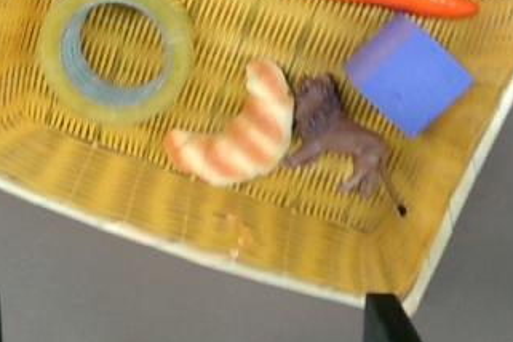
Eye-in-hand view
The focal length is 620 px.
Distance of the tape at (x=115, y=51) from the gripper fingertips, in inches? 14.3 in
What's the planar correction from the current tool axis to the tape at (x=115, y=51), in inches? 3.1 in left, 1.8 in up
